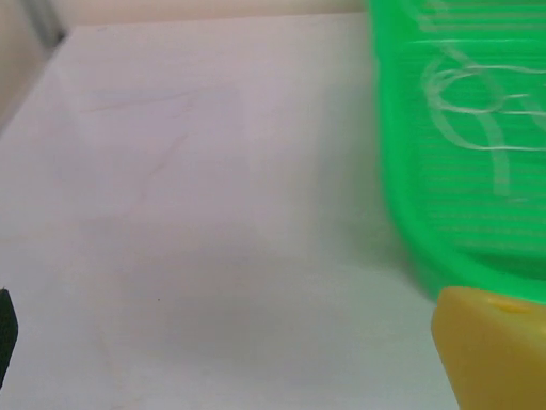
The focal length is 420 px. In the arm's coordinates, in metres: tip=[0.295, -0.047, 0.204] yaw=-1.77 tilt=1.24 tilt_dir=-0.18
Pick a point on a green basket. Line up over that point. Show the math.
Green basket: at (407, 166)
Where the gripper would land: below the image
Offset right in the image ≈ 0.099 m
Offset up in the image ≈ 0.121 m
Image right, in the arm's axes = (cos(yaw), sin(yaw)) = (cos(-1.77), sin(-1.77)) = (-0.198, -0.980)
Image up, in the arm's axes = (-sin(yaw), cos(yaw)) = (0.980, -0.198)
Move = offset right * image right + offset up * image up = 0.099 * (-0.198, -0.980) + 0.121 * (0.980, -0.198) = (0.099, -0.121) m
New position = tip + move = (0.295, -0.047) + (0.099, -0.121) = (0.394, -0.168) m
Distance to move = sqrt(0.099^2 + (-0.121)^2) = 0.156 m
Lined up to begin with (within 0.02 m)? 0.156 >= 0.02, so no
